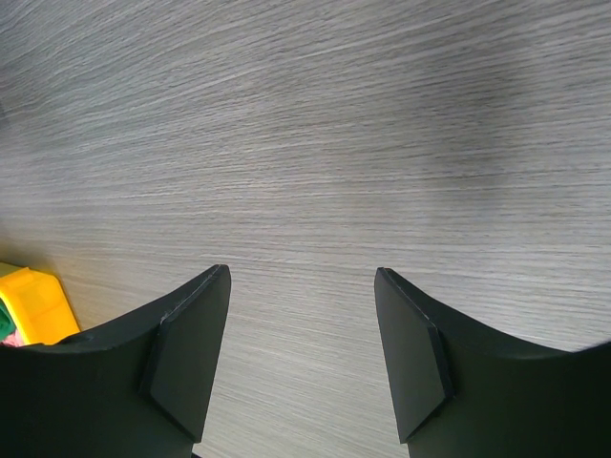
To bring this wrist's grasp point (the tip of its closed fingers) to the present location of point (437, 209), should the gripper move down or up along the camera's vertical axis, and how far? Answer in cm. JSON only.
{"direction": "up", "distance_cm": 2.7}

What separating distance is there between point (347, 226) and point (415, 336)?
0.410ft

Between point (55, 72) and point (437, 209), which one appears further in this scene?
point (55, 72)

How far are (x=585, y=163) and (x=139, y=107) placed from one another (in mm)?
272

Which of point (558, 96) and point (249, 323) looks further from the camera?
point (249, 323)

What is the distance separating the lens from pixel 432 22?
6.14 inches

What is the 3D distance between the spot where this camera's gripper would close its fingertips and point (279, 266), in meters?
0.110

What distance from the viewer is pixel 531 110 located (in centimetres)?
14.9

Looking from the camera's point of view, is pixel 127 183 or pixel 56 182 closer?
pixel 127 183

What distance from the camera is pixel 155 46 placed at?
0.242 m

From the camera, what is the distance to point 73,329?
493mm

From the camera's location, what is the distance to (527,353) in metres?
0.062

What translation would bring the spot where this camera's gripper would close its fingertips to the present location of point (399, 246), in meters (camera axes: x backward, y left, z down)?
(-0.054, -0.053, -0.008)

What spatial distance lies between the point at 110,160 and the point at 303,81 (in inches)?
8.11

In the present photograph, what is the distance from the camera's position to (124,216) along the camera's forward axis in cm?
33.8

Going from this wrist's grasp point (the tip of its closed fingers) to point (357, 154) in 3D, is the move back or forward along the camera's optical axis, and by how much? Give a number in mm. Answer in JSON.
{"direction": "forward", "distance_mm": 47}

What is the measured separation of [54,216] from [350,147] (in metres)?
0.377

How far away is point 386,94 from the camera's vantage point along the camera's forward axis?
177 mm

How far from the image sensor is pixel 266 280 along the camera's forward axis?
0.270 meters

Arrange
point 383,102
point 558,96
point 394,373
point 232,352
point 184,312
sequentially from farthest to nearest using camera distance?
1. point 232,352
2. point 383,102
3. point 558,96
4. point 394,373
5. point 184,312

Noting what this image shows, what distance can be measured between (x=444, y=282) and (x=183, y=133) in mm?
194

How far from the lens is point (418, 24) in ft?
0.522

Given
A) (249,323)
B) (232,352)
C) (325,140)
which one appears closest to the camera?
(325,140)

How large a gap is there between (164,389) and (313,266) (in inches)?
6.43

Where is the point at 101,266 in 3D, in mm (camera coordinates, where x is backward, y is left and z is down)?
(-399, 221, 41)

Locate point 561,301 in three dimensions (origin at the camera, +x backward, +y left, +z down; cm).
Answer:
(-17.0, -11.7, 3.3)

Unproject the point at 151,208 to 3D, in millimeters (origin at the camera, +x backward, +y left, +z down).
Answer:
(-312, 130, -17)
